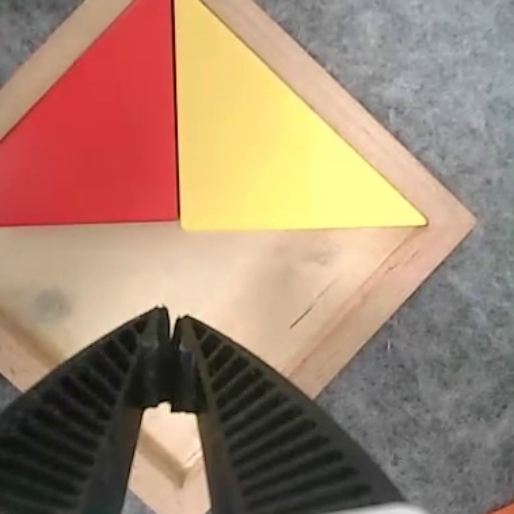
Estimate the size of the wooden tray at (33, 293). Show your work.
Physical size ≈ 12.2 cm
Opposite edges: (19, 388), (321, 70)
Apparent size = √((321 - 19)² + (388 - 70)²) = 439 px
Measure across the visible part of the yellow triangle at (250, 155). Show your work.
Physical size ≈ 4.8 cm
Opposite edges: (182, 226), (302, 102)
Apparent size = √((302 - 182)² + (226 - 102)²) = 173 px
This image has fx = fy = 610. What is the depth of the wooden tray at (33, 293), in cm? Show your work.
Distance from the camera = focal length · physical size / apparent size = 610 · 12.2 / 439 = 17.0 cm
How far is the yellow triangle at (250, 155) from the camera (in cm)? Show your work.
Distance from the camera = focal length · physical size / apparent size = 610 · 4.8 / 173 = 16.9 cm
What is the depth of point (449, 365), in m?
0.182
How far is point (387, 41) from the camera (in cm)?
18.0
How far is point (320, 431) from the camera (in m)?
0.094
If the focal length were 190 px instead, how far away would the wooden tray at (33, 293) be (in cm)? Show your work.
Distance from the camera = focal length · physical size / apparent size = 190 · 12.2 / 439 = 5.3 cm
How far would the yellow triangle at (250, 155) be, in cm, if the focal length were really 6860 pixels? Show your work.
Distance from the camera = focal length · physical size / apparent size = 6860 · 4.8 / 173 = 190.3 cm
